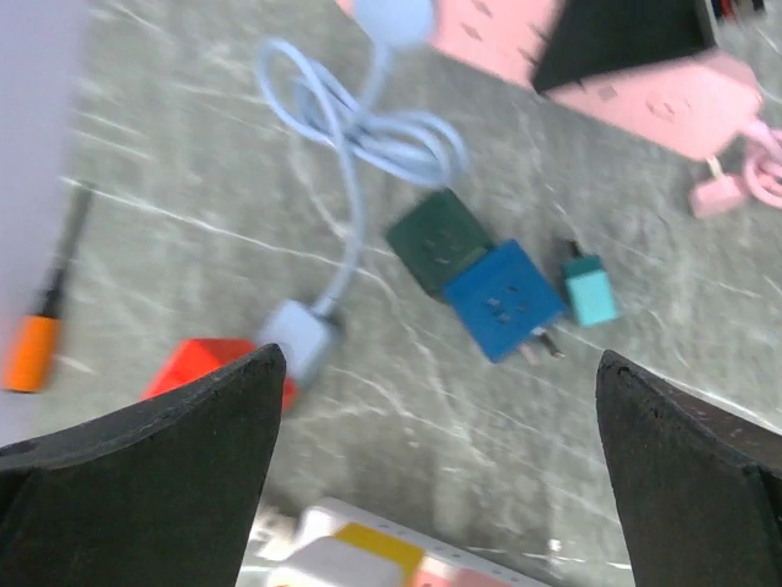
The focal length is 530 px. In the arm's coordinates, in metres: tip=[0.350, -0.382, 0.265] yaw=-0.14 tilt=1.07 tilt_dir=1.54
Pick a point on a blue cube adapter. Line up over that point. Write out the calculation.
Blue cube adapter: pixel (504, 300)
Where the gripper would land: (517, 378)
Gap right in the image ≈ -0.003 m
Gap up in the image ≈ 0.047 m
Image right, in the arm's axes = (cos(yaw), sin(yaw)) = (cos(-0.14), sin(-0.14)) = (0.990, -0.140)
Image up, in the arm's axes = (-sin(yaw), cos(yaw)) = (0.140, 0.990)
Move = gap right × image right + gap up × image up = -0.003 × (0.990, -0.140) + 0.047 × (0.140, 0.990) = (0.004, 0.047) m
Target = tip + move = (0.350, -0.382) + (0.004, 0.047) = (0.354, -0.335) m
Length of the move = √(0.004² + 0.047²) = 0.047 m
Lined up before the move (within 0.02 m)? 0.047 ≥ 0.02, so no
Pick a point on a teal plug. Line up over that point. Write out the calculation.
Teal plug: pixel (587, 280)
Where the gripper would land: (517, 378)
Gap right in the image ≈ 0.050 m
Gap up in the image ≈ 0.063 m
Image right, in the arm's axes = (cos(yaw), sin(yaw)) = (cos(-0.14), sin(-0.14)) = (0.990, -0.140)
Image up, in the arm's axes = (-sin(yaw), cos(yaw)) = (0.140, 0.990)
Move = gap right × image right + gap up × image up = 0.050 × (0.990, -0.140) + 0.063 × (0.140, 0.990) = (0.058, 0.055) m
Target = tip + move = (0.350, -0.382) + (0.058, 0.055) = (0.408, -0.327) m
Length of the move = √(0.058² + 0.055²) = 0.080 m
Lined up before the move (within 0.02 m)? 0.080 ≥ 0.02, so no
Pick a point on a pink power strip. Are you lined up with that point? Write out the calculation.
Pink power strip: pixel (684, 103)
Where the gripper would land: (517, 378)
Gap right in the image ≈ 0.093 m
Gap up in the image ≈ 0.126 m
Image right, in the arm's axes = (cos(yaw), sin(yaw)) = (cos(-0.14), sin(-0.14)) = (0.990, -0.140)
Image up, in the arm's axes = (-sin(yaw), cos(yaw)) = (0.140, 0.990)
Move = gap right × image right + gap up × image up = 0.093 × (0.990, -0.140) + 0.126 × (0.140, 0.990) = (0.110, 0.112) m
Target = tip + move = (0.350, -0.382) + (0.110, 0.112) = (0.460, -0.270) m
Length of the move = √(0.110² + 0.112²) = 0.157 m
Lined up (within 0.02 m)? 0.157 ≥ 0.02, so no
